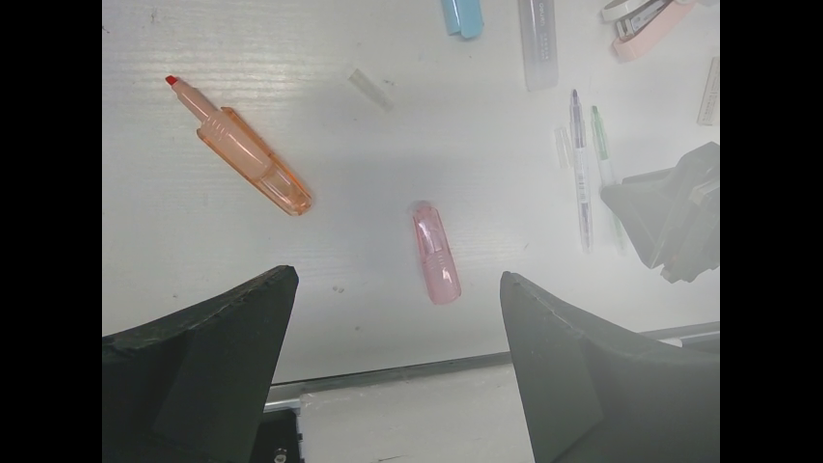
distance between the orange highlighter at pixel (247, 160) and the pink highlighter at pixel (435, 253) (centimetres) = 15.1
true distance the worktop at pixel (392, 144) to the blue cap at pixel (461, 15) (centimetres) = 9.5
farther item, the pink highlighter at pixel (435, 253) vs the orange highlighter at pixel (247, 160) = pink highlighter
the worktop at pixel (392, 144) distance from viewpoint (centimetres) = 27.6
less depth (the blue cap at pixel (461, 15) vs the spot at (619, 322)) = blue cap at pixel (461, 15)
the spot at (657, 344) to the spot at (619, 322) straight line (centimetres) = 36.0
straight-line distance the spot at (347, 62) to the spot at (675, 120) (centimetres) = 28.1
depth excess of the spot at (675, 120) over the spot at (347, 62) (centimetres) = 7.4
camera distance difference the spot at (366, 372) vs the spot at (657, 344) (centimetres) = 26.2
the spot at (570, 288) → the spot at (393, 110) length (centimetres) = 23.3
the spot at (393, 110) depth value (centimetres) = 26.8
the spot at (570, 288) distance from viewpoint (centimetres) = 35.9
